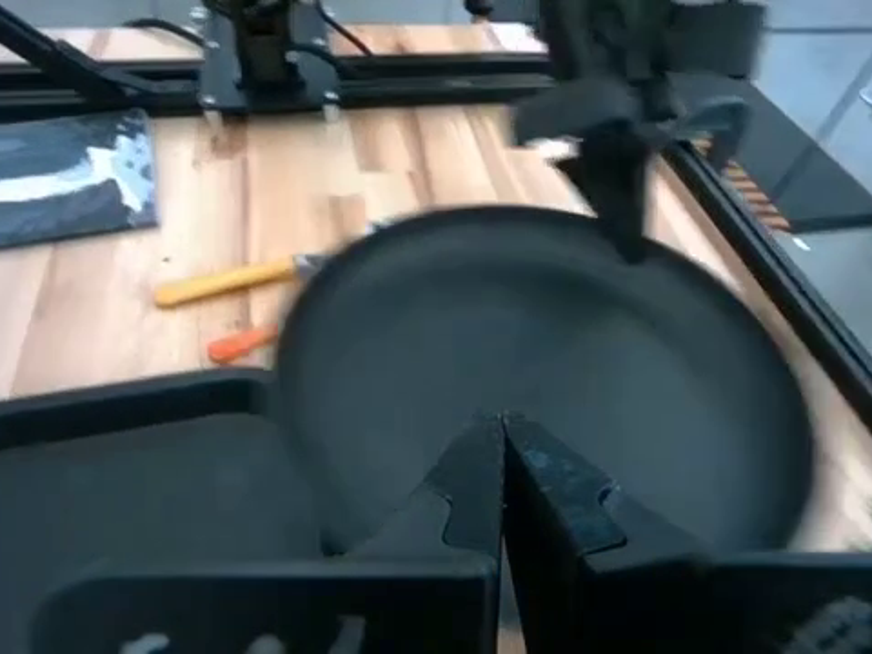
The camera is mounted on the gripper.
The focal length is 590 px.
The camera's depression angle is 51°.
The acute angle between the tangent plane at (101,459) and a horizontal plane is 2°.
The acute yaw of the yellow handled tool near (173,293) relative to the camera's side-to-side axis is 24°.
